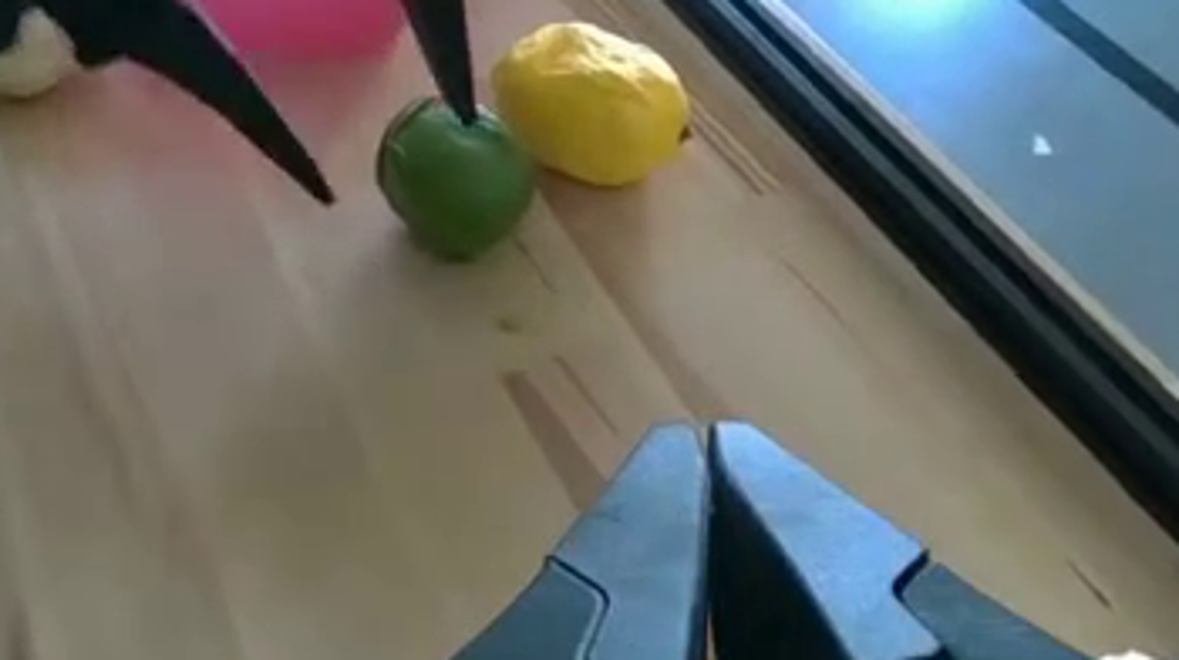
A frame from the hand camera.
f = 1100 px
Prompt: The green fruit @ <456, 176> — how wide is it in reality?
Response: About 41 mm.

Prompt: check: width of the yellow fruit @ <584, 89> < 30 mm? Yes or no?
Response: No.

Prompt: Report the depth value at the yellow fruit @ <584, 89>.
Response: About 346 mm.

